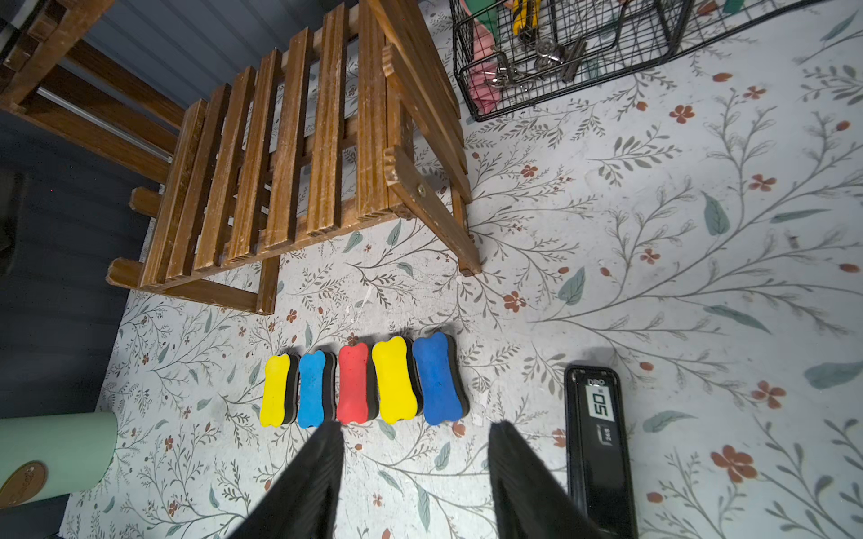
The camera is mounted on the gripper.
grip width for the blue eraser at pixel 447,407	3.5 cm
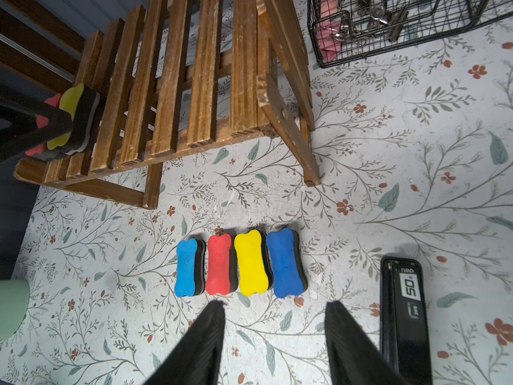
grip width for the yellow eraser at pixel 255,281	3.8 cm
